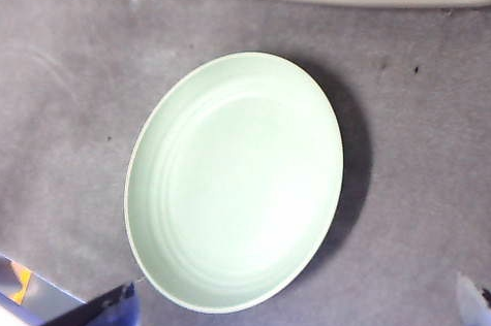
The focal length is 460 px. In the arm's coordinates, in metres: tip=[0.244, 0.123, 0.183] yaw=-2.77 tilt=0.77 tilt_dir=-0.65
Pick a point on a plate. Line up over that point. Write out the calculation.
Plate: pixel (236, 171)
Where the gripper would land: (429, 318)
Error right in the picture ≈ -0.140 m
Error up in the picture ≈ 0.111 m
Picture right, in the arm's axes = (cos(yaw), sin(yaw)) = (cos(-2.77), sin(-2.77)) = (-0.932, -0.363)
Picture up, in the arm's axes = (-sin(yaw), cos(yaw)) = (0.363, -0.932)
Move = error right · picture right + error up · picture up = -0.140 · (-0.932, -0.363) + 0.111 · (0.363, -0.932) = (0.171, -0.053) m
New position = tip + move = (0.244, 0.123) + (0.171, -0.053) = (0.415, 0.070) m
Length of the move = √(0.171² + (-0.053)²) = 0.179 m
Lined up to begin with (within 0.02 m)? 0.179 ≥ 0.02, so no
